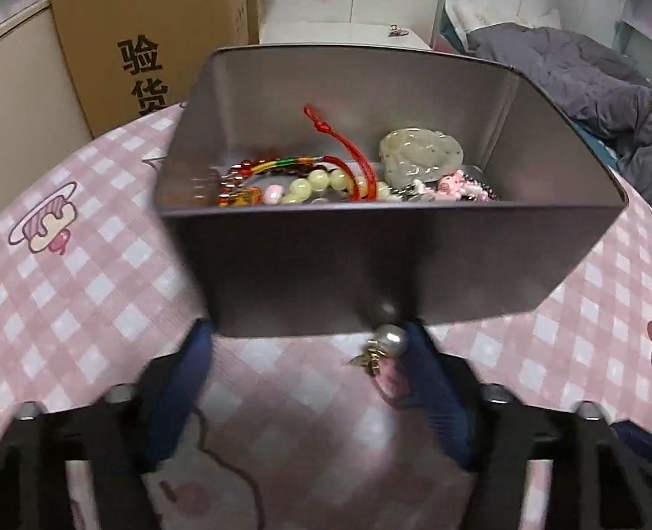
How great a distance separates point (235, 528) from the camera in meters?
0.085

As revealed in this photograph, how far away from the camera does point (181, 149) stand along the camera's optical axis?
0.091m

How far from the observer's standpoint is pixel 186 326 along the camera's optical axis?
0.124 meters

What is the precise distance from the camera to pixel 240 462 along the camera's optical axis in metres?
0.099

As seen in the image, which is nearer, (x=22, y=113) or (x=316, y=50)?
(x=316, y=50)

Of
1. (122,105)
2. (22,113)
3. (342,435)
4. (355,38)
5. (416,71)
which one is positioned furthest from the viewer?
(355,38)

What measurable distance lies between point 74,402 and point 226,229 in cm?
10.1

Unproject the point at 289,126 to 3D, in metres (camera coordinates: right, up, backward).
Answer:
(-0.017, 0.065, -0.154)

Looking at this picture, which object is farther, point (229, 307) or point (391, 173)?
point (391, 173)

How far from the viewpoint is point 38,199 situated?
154 mm

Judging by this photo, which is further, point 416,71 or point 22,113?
point 22,113

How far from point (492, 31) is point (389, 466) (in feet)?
4.524

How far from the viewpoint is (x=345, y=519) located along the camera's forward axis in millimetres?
90

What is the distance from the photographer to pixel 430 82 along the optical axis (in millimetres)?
138

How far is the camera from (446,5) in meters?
1.069

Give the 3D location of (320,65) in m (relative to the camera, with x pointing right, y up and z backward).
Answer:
(-0.002, 0.083, -0.128)

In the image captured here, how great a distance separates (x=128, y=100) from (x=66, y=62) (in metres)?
0.217

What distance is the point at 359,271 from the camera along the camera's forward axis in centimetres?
9.0

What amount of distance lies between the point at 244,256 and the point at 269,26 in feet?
4.676

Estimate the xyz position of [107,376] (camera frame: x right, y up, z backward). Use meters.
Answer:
(-0.082, -0.044, -0.109)

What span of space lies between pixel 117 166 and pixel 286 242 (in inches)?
6.11

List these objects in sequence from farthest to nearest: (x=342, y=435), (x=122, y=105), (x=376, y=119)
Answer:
(x=122, y=105)
(x=376, y=119)
(x=342, y=435)

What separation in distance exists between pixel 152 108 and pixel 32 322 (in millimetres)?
821
